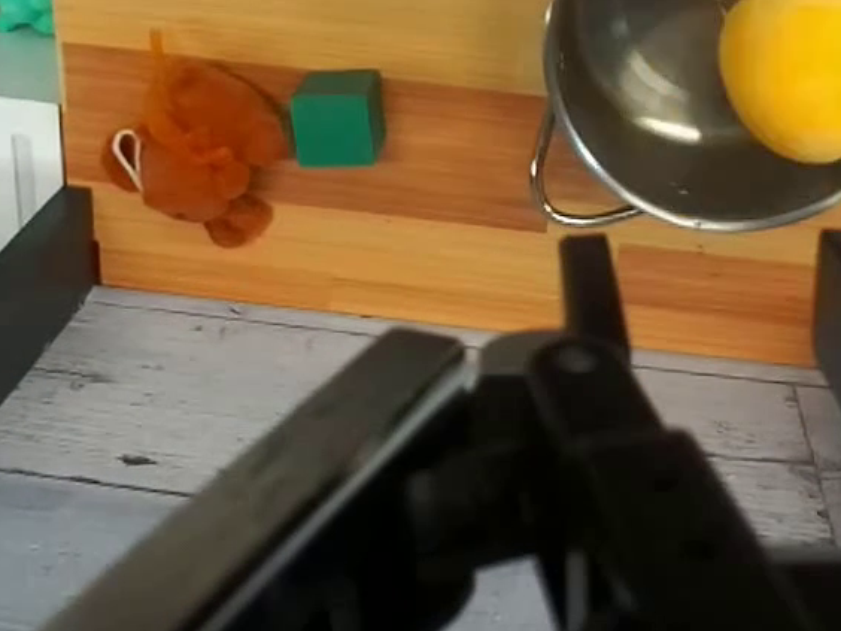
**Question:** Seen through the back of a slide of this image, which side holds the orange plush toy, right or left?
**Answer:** right

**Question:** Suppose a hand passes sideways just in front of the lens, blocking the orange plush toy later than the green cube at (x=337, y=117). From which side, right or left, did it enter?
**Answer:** right

